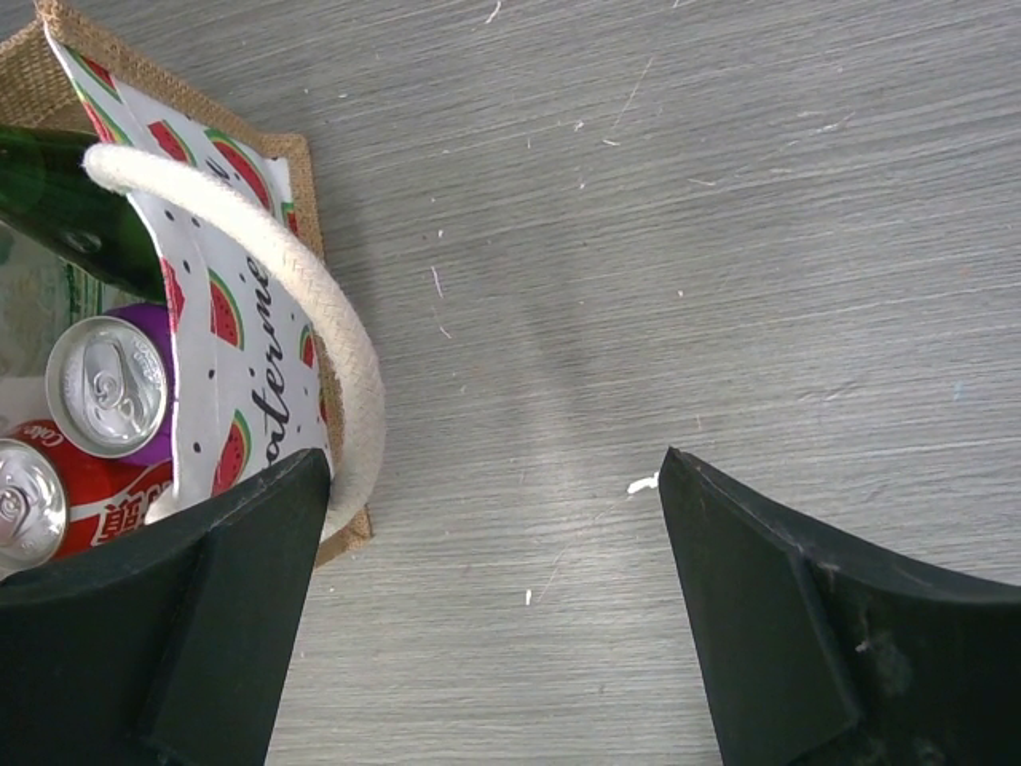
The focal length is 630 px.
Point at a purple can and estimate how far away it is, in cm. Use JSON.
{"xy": [112, 363], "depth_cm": 23.5}
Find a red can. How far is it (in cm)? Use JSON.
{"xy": [69, 501], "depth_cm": 24.3}
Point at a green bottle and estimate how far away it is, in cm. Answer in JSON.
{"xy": [51, 200], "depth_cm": 20.5}
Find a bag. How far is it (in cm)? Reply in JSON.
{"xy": [182, 128], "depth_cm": 24.8}
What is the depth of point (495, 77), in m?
0.313
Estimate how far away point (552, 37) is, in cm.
30.6
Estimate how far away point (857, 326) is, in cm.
28.9
